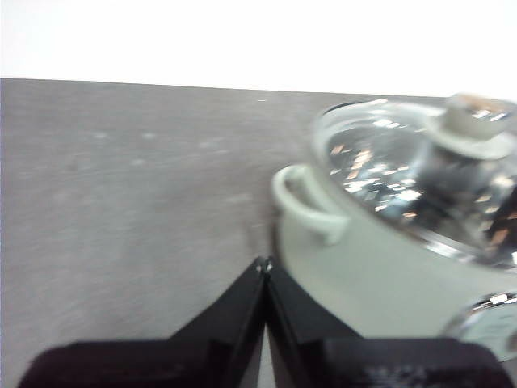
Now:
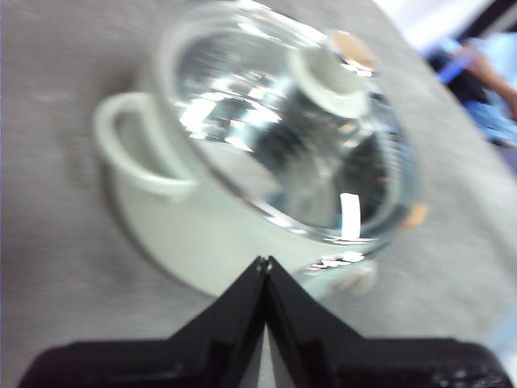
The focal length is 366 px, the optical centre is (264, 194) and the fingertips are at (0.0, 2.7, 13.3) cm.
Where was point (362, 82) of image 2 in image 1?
[498, 125]
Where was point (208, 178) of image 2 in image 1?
[360, 213]
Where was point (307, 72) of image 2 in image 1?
[442, 130]
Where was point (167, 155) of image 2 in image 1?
[323, 202]
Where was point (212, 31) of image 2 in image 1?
[351, 128]
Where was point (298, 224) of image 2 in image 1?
[463, 247]
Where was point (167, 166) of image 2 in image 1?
[324, 210]
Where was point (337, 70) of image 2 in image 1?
[469, 120]
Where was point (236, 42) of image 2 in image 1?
[372, 134]
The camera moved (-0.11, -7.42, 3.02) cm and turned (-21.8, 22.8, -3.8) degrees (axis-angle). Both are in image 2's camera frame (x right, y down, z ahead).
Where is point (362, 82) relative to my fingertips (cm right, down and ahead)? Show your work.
Same point in image 1: (498, 125)
Lens distortion: small
With the camera's turn undone = (498, 125) rotated by (21.8, -22.8, 3.8) degrees = (352, -2)
Disparity in y = -2 − 82 = -84 px
Pixels from centre = -2 − 194 = -196 px
Depth = (focal length × move down − pixels from centre × move ahead) ÷ disparity = (366 × (-7.42) − (-196) × 3.02) ÷ (-84) = (-2715.72 − (-591.92)) ÷ (-84) = -2123.8 ÷ (-84) = 25.3 cm
Right of the camera = (x − centre x) × depth ÷ focal length = (362 − 264) × 25.3 ÷ 366 = 6.8 cm
Down from the camera = (y − centre y) × depth ÷ focal length = (82 − 194) × 25.3 ÷ 366 = -7.7 cm
Offset = (right, down, depth) − fingertips = (6.8, -7.7, 25.3) − (0.0, 2.7, 13.3) = (6.8, -10.4, 12.0) cm
Would the fingertips close on that exact spot? no
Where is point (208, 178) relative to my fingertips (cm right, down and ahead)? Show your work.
Same point in image 1: (360, 213)
Lens distortion: small
With the camera's turn undone = (360, 213) rotated by (21.8, -22.8, 3.8) degrees = (215, 70)
Disparity in y = 70 − 178 = -108 px
Pixels from centre = 70 − 194 = -124 px
Depth = (focal length × move down − pixels from centre × move ahead) ÷ disparity = (366 × (-7.42) − (-124) × 3.02) ÷ (-108) = (-2715.72 − (-374.48)) ÷ (-108) = -2341.24 ÷ (-108) = 21.7 cm
Right of the camera = (x − centre x) × depth ÷ focal length = (208 − 264) × 21.7 ÷ 366 = -3.3 cm
Down from the camera = (y − centre y) × depth ÷ focal length = (178 − 194) × 21.7 ÷ 366 = -0.9 cm
Offset = (right, down, depth) − fingertips = (-3.3, -0.9, 21.7) − (0.0, 2.7, 13.3) = (-3.3, -3.6, 8.4) cm
Would the fingertips close on that exact spot? no
